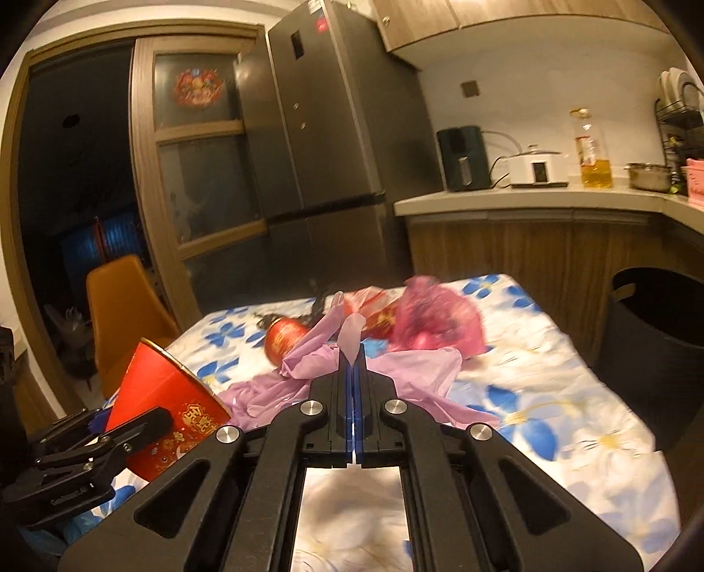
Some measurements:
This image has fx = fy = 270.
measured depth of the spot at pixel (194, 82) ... 98 centimeters
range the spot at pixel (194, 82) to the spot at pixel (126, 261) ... 103 centimeters
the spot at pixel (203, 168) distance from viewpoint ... 116 centimeters
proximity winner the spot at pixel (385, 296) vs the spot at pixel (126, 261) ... The spot at pixel (385, 296)
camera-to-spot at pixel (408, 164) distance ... 106 centimeters
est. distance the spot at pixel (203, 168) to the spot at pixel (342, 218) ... 82 centimeters
